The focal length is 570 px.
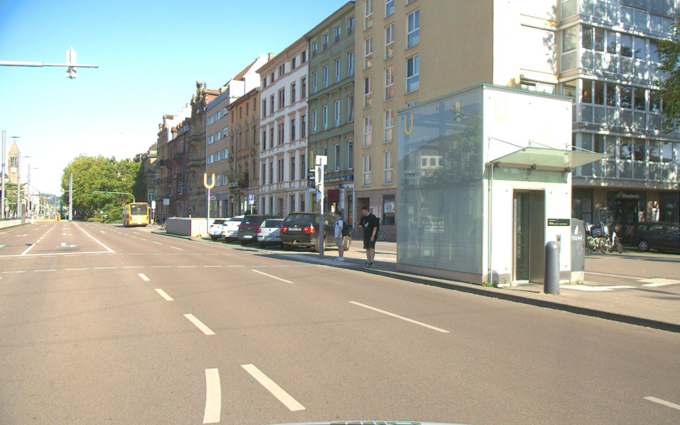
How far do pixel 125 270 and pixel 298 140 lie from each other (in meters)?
39.7

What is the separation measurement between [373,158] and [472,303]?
30393mm

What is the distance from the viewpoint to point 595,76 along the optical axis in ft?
99.3

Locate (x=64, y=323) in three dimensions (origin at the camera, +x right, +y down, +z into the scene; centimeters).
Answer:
(-392, 152, 797)

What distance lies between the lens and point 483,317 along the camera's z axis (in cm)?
892

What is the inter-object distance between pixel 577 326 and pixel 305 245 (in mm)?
18296

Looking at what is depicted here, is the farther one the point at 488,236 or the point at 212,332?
the point at 488,236

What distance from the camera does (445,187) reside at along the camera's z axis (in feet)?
45.0

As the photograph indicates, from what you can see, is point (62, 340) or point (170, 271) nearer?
point (62, 340)

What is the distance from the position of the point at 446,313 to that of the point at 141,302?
199 inches

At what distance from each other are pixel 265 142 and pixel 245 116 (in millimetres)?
7818

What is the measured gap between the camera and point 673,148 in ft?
109

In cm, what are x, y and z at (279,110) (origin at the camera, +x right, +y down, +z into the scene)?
(-662, -948, 5766)

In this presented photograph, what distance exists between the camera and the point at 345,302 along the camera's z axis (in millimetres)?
10206

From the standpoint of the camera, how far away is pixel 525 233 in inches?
548

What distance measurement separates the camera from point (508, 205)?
12825mm

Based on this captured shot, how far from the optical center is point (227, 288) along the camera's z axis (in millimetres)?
11648

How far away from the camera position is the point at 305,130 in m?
52.0

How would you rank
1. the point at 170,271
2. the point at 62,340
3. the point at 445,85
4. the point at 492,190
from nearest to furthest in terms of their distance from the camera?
the point at 62,340 → the point at 492,190 → the point at 170,271 → the point at 445,85

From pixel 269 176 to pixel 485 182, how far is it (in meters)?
49.8

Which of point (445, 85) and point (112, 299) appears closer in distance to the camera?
point (112, 299)

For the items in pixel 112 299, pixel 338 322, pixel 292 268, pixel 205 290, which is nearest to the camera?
pixel 338 322

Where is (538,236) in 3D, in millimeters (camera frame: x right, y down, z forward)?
(4570, 611, 13578)
